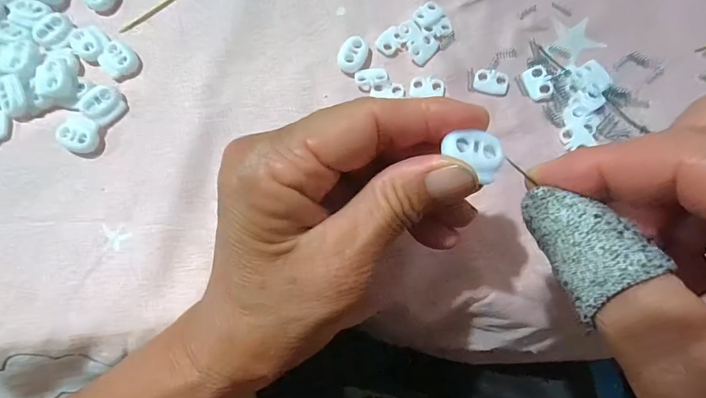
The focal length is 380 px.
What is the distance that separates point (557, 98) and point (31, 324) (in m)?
0.297

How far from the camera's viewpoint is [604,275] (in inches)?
3.87

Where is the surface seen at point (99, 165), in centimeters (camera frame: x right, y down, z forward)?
(-13.8, -1.8, 20.5)

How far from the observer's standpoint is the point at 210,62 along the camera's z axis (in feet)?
0.712

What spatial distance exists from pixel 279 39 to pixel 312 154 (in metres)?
0.130

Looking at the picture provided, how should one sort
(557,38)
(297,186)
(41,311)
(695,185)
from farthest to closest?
(557,38) → (41,311) → (297,186) → (695,185)

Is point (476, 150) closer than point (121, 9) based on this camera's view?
Yes

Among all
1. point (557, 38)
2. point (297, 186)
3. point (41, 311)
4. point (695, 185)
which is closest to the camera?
point (695, 185)

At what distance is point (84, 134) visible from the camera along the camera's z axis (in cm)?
20.3

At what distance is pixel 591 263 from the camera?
102 mm

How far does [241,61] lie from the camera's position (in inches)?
8.56

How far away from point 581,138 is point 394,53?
0.111 m

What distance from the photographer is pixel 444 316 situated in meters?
0.184

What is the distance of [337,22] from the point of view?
0.729 feet

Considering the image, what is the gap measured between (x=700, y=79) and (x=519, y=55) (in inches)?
3.81

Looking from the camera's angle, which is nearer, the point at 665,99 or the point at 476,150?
the point at 476,150

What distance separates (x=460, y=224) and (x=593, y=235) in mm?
50

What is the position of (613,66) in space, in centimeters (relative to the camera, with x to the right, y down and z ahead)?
(14.7, -7.5, 21.2)

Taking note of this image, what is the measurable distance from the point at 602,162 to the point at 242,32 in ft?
0.646

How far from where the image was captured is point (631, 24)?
0.710ft

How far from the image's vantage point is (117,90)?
210 millimetres

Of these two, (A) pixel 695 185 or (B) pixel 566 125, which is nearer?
(A) pixel 695 185

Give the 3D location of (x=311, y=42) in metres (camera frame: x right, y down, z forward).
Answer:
(-0.024, -0.091, 0.219)
